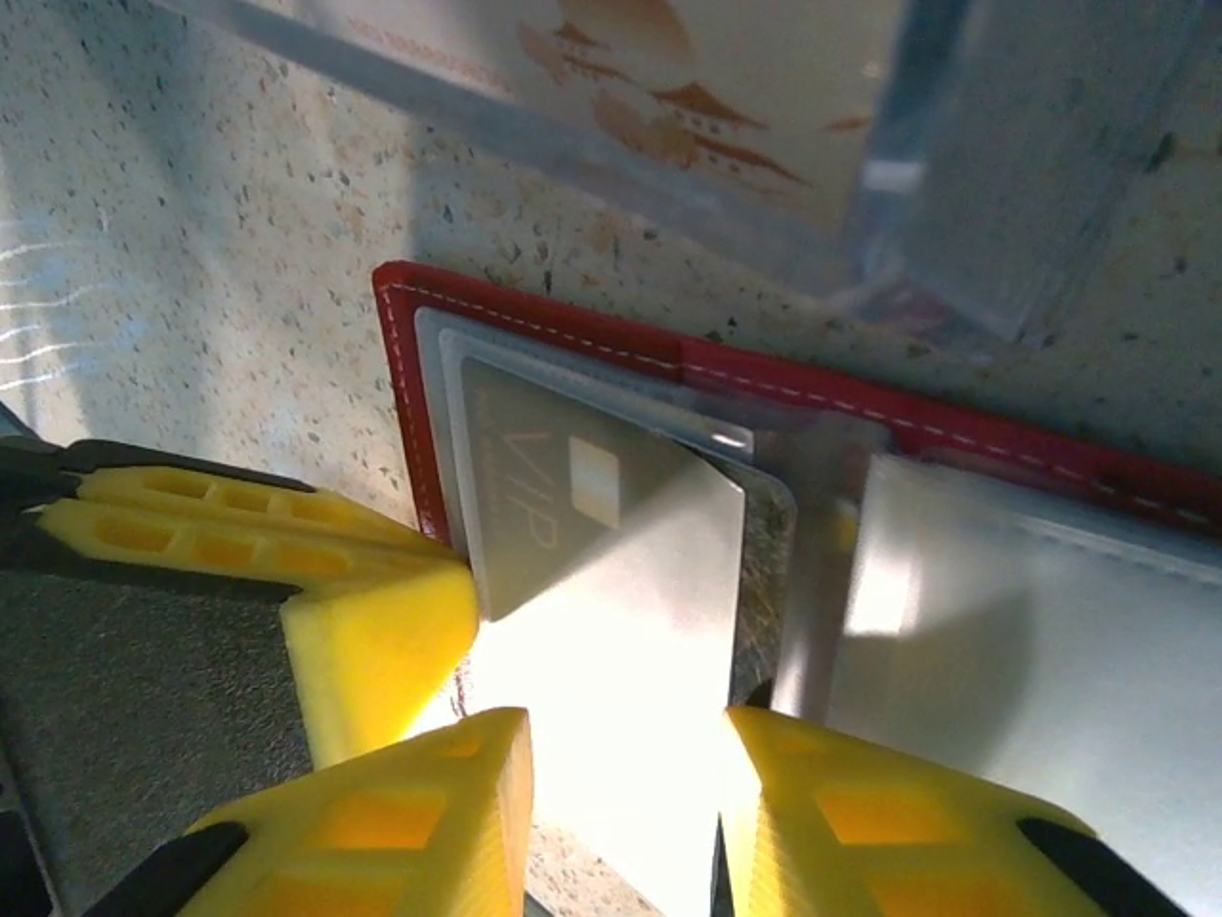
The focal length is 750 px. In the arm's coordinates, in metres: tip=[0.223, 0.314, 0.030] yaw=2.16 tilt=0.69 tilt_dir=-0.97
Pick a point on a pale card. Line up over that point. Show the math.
Pale card: at (615, 593)
Spot straight below the gripper: (684, 686)
Error right in the image ≈ -0.012 m
Error up in the image ≈ 0.011 m
Image right, in the arm's axes = (cos(yaw), sin(yaw)) = (cos(2.16), sin(2.16)) = (-0.556, 0.831)
Image up, in the arm's axes = (-sin(yaw), cos(yaw)) = (-0.831, -0.556)
Move = error right × image right + error up × image up = -0.012 × (-0.556, 0.831) + 0.011 × (-0.831, -0.556) = (-0.002, -0.016) m
Goal = tip + move = (0.223, 0.314) + (-0.002, -0.016) = (0.221, 0.298) m
Length of the move = √((-0.002)² + (-0.016)²) = 0.016 m
Already lined up (within 0.02 m)? 0.016 < 0.02, so yes
